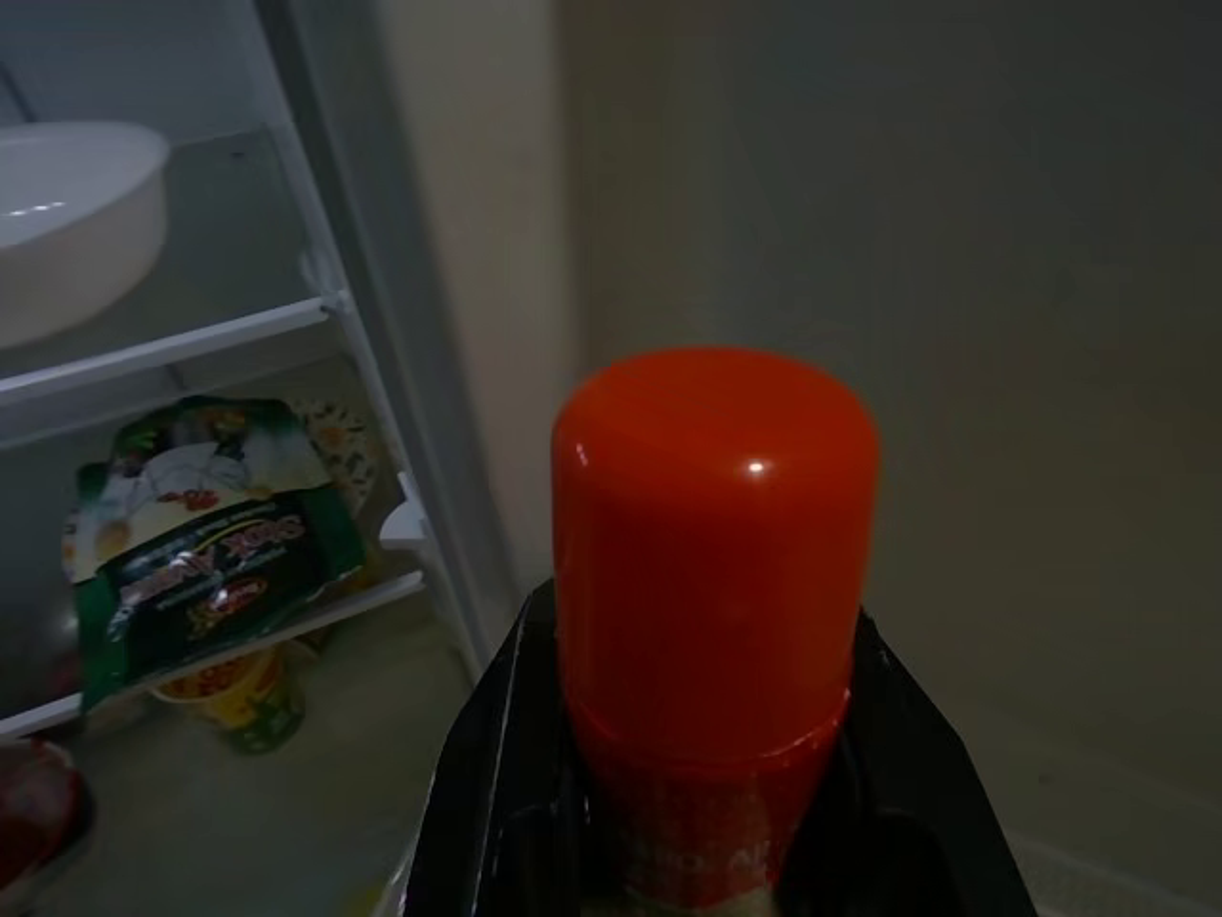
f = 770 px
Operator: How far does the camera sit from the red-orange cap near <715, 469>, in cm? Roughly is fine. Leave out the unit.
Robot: 6
